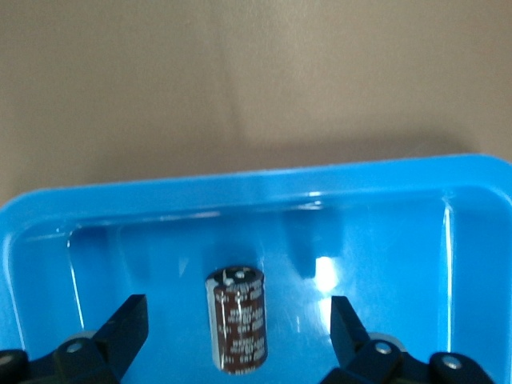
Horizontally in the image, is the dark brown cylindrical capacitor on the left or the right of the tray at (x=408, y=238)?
left
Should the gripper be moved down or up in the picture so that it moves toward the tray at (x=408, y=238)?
up
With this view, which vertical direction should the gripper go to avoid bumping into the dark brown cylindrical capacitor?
down
